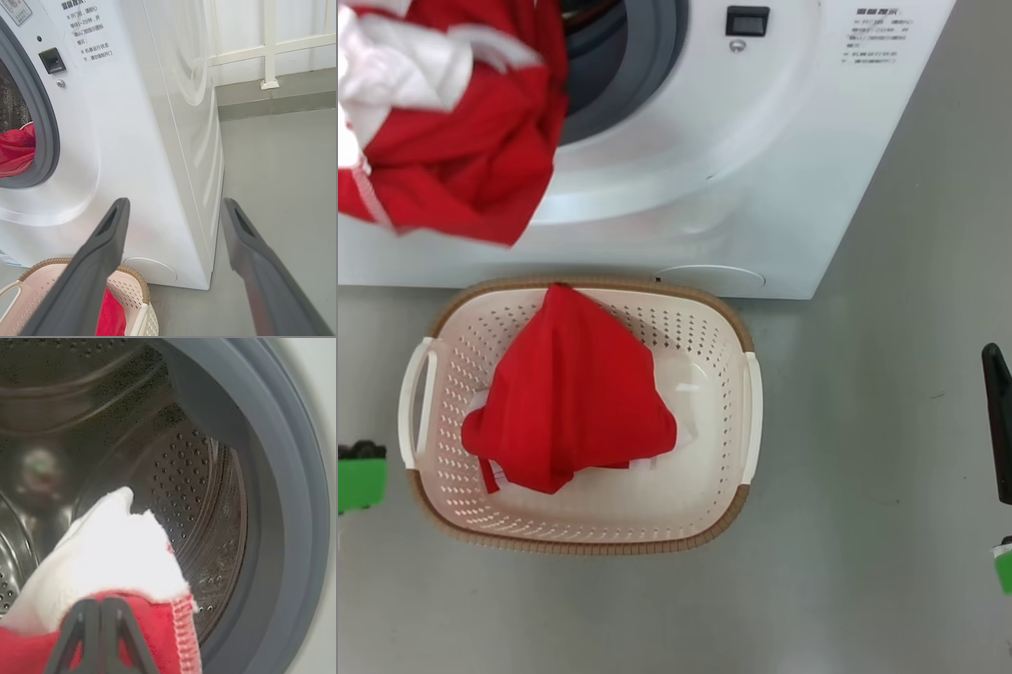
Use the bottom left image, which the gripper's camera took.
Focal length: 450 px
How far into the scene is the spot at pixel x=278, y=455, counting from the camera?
241 mm.
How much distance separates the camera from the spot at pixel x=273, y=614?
270 mm.
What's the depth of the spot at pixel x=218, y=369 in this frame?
221 mm.
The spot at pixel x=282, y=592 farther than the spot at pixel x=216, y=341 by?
52 mm.
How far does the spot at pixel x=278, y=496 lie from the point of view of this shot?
249 mm.
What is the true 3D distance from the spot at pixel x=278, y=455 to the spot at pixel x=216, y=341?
65 mm.
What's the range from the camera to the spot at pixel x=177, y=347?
216 mm.
